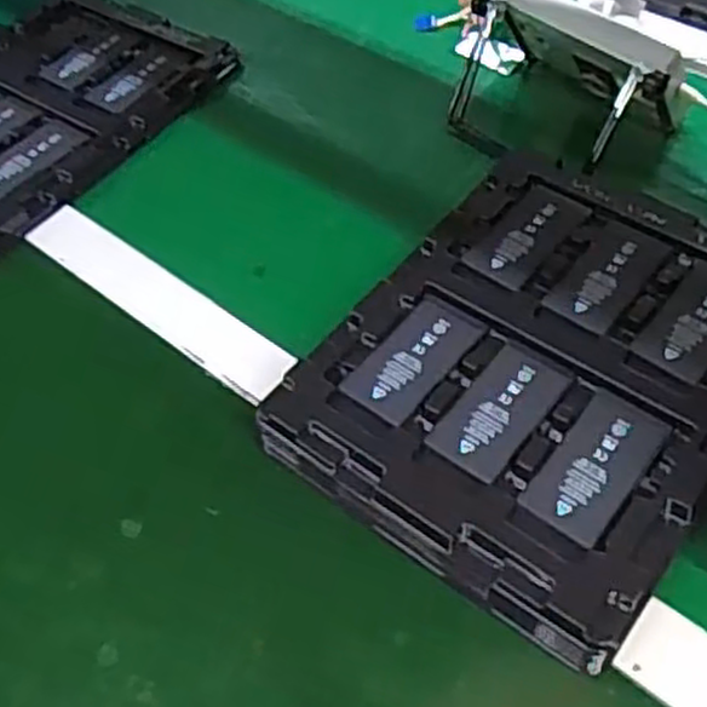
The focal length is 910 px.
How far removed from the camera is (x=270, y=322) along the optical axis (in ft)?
1.97

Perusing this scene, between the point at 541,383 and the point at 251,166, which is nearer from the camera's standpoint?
the point at 541,383

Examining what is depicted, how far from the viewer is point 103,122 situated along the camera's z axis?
71.0cm

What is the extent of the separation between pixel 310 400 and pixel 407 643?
0.14m

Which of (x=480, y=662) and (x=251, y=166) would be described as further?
(x=251, y=166)

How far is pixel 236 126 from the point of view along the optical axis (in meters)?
0.73

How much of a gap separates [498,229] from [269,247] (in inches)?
6.59

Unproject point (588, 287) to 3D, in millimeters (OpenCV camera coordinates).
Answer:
(143, -40, 549)

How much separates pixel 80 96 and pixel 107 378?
0.916 ft

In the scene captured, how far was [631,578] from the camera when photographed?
0.44 metres

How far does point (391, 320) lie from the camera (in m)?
0.54

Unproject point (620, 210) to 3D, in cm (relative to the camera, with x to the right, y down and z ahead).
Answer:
(17.4, -9.4, 58.8)

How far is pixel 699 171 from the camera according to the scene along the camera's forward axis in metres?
0.66

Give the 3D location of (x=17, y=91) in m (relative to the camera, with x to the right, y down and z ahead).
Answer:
(-0.277, -0.216, 0.746)

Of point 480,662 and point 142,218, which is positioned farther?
point 142,218

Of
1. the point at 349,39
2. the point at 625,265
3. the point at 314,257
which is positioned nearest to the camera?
the point at 625,265

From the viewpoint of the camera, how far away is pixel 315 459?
1.617 feet

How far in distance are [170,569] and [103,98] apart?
0.41m

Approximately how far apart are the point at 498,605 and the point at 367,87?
1.514ft

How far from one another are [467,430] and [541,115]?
0.35m

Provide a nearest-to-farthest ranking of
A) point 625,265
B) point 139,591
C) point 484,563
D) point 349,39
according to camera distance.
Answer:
point 484,563 < point 139,591 < point 625,265 < point 349,39

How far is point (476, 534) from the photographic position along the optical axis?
454 millimetres

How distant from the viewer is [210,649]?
0.48 meters
